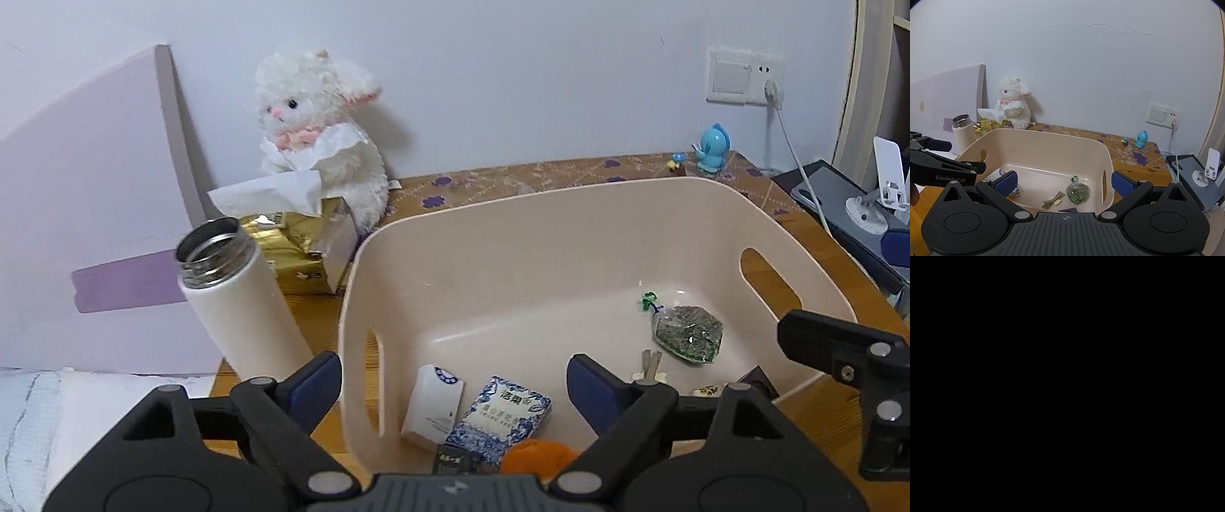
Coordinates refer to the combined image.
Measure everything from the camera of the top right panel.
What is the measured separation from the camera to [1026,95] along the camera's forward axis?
550mm

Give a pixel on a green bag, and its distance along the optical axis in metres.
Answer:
(1077,192), 0.311 metres

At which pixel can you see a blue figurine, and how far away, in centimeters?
[1141,138], 52.5 centimeters

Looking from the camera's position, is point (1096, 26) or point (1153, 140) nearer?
point (1096, 26)

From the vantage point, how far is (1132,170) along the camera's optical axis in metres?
0.43

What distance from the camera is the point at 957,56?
597mm

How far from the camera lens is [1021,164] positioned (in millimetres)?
405

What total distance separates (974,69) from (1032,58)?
12.56 inches

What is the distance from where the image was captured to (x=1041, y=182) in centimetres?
36.5

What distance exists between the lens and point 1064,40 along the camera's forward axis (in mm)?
489

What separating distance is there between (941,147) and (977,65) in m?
0.58

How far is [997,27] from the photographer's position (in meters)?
0.49

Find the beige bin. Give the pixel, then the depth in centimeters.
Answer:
(1047, 135), 35.2 centimeters

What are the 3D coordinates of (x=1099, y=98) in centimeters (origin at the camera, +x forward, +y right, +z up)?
(57.5, 13.5, 16.1)

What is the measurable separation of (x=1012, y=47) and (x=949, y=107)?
1.733 feet

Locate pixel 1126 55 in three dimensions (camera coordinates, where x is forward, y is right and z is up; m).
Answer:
(0.464, 0.232, 0.317)

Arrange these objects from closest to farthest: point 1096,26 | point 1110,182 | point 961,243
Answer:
1. point 961,243
2. point 1110,182
3. point 1096,26

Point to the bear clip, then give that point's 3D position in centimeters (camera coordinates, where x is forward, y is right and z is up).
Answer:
(1053, 201), at (31.3, -3.0, -14.2)

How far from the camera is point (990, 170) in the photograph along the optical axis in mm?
351

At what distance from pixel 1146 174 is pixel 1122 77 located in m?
0.37

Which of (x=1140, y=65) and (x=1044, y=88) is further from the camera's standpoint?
(x=1044, y=88)
